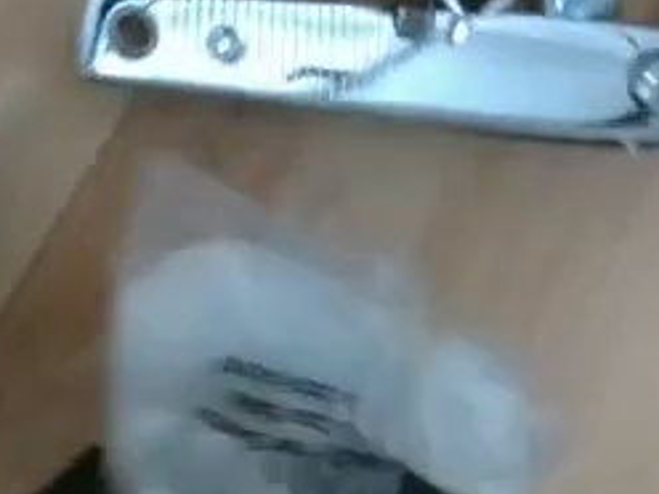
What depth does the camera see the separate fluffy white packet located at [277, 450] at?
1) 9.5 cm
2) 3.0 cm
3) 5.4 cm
1
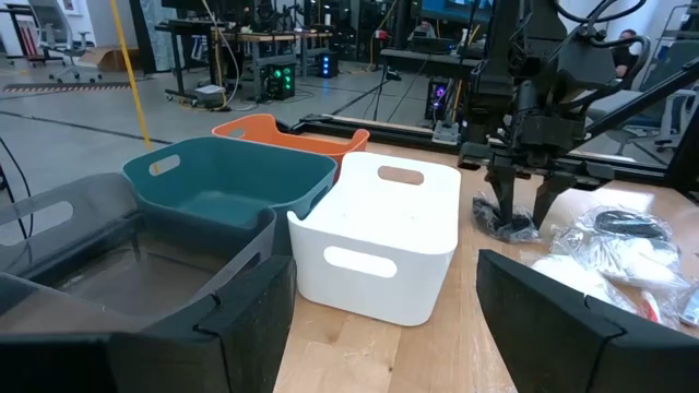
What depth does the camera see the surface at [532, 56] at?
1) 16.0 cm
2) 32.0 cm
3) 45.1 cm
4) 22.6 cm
3
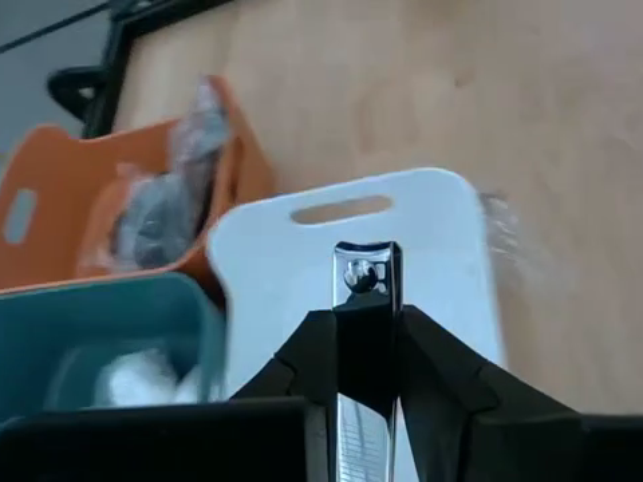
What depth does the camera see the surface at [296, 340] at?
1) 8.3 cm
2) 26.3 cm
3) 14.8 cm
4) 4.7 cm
1
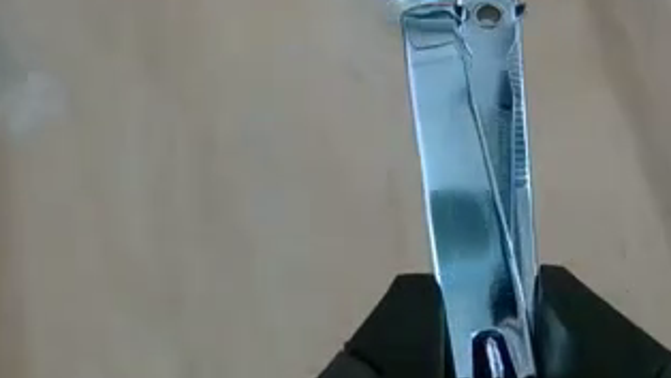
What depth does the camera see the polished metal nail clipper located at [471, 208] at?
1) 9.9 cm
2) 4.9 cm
1
